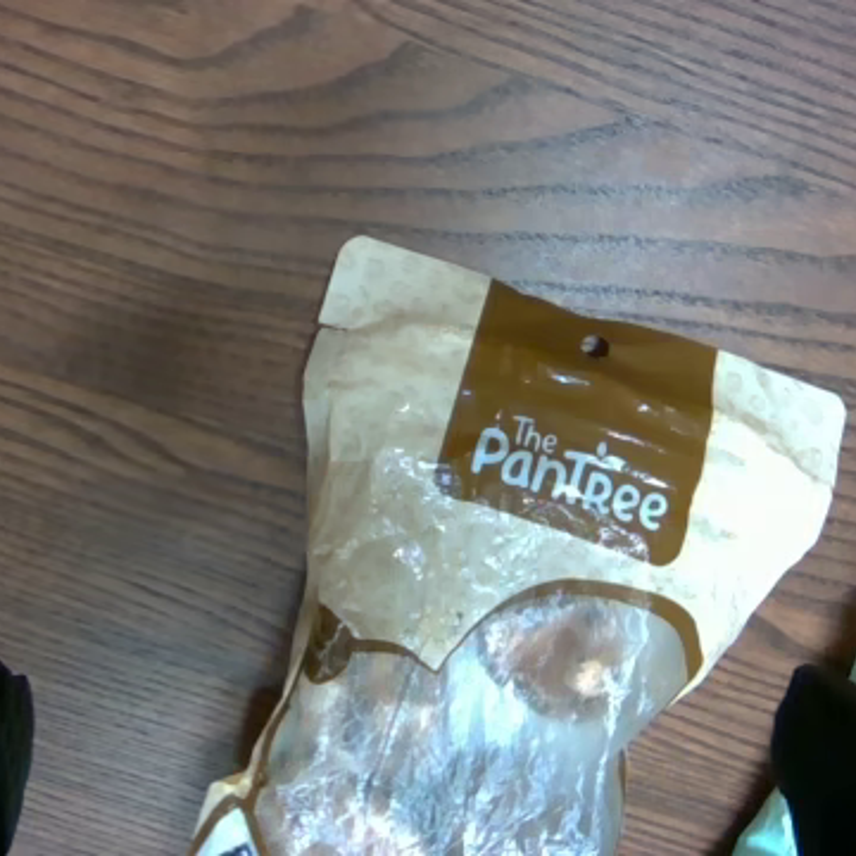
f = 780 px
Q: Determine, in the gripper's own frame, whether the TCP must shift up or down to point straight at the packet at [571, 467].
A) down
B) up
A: A)
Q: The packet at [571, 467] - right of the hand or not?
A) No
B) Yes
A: B)
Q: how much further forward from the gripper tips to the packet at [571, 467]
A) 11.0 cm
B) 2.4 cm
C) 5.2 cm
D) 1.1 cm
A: A)
